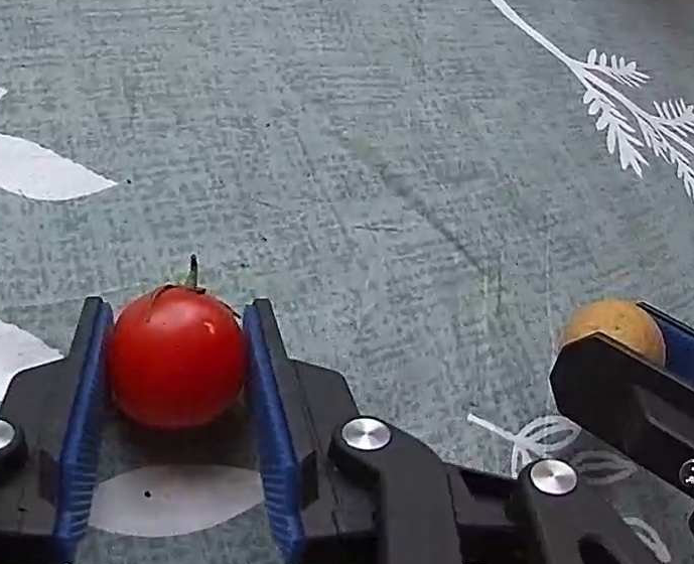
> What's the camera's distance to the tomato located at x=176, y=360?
10.7 centimeters
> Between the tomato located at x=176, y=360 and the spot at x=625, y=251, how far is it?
15.5 centimeters
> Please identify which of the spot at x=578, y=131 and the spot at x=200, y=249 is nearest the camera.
The spot at x=200, y=249
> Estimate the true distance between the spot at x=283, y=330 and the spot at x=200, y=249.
2.7 centimeters
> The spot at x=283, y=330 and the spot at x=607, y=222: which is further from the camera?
The spot at x=607, y=222
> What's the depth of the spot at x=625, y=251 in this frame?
19.6 centimeters
